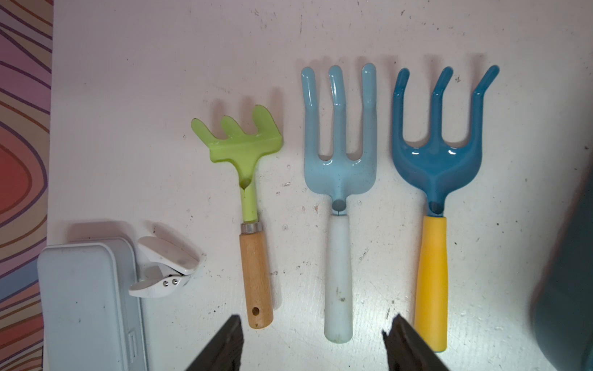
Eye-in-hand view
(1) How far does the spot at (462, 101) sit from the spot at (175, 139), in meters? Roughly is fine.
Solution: About 0.27 m apart.
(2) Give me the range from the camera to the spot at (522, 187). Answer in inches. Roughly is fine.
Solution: Depth: 7 in.
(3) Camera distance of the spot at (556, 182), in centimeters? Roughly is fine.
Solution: Roughly 18 cm from the viewpoint.
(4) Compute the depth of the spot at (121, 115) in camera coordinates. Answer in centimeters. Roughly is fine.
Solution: 27 cm or so.
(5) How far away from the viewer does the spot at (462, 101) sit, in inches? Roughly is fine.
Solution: Its depth is about 8 in.
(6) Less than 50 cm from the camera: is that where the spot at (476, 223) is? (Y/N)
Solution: Y.
